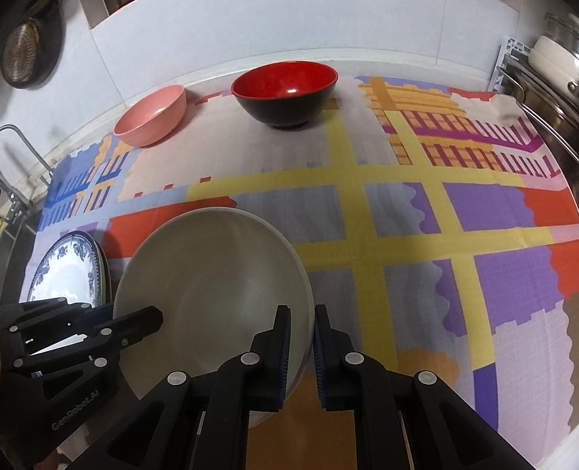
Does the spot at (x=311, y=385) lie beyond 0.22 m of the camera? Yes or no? no
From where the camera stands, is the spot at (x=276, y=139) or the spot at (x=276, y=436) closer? I'd say the spot at (x=276, y=436).
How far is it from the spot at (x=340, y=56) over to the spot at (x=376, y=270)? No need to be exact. Best guess: 0.34 m.
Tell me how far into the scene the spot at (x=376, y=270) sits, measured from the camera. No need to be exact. Roughly 0.17 m from the viewpoint.
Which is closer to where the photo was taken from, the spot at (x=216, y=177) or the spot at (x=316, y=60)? The spot at (x=216, y=177).
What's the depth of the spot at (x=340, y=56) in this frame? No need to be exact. I'd say 0.30 m.
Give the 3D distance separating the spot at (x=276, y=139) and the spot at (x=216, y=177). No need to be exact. My estimate is 0.08 m.
